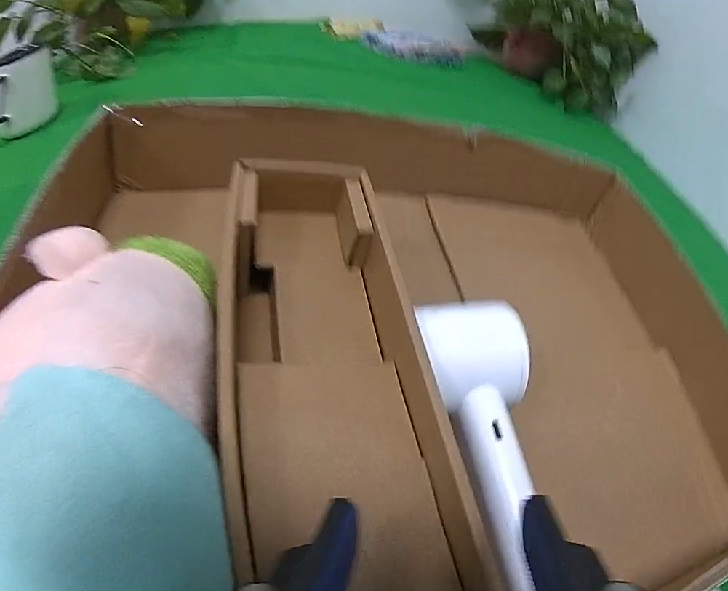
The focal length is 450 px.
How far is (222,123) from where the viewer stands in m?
0.314

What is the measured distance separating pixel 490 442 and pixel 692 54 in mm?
897

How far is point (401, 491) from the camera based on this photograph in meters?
0.157

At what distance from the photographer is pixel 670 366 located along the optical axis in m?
0.280

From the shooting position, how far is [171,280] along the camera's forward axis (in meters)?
0.183

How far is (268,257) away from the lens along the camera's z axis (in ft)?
0.823

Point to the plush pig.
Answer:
[89, 440]

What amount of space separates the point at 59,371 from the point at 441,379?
0.511 ft

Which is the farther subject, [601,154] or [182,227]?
[601,154]

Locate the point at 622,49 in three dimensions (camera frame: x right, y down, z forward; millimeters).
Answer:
(497, -555, 728)

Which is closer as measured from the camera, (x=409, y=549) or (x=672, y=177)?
(x=409, y=549)

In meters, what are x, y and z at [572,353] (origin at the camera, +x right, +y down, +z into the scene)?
(0.143, 0.037, 0.283)

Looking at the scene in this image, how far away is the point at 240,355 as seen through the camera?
20.8cm

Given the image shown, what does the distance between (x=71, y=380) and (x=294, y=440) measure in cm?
8.8

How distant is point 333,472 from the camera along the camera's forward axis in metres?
0.159

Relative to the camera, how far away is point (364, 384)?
0.188m

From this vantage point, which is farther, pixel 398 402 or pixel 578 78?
pixel 578 78

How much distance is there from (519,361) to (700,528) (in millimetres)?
169
